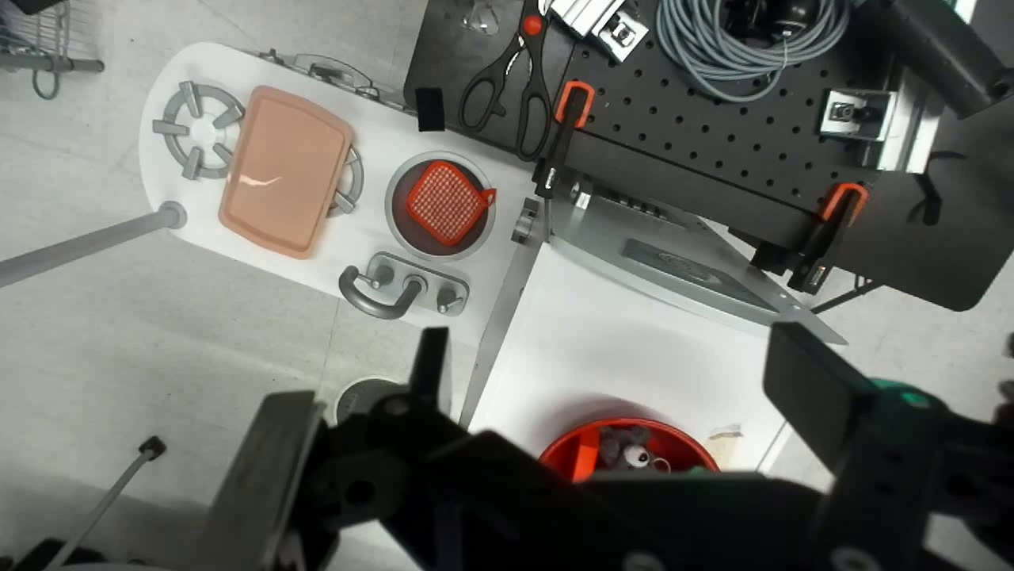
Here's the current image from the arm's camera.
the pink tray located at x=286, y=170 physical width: 154mm
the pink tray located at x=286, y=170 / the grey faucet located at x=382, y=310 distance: 264mm
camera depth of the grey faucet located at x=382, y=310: 761mm
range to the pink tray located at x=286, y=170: 841mm
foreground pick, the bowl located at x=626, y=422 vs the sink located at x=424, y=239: the bowl
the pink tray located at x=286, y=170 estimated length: 227mm
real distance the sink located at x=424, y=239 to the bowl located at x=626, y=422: 517mm
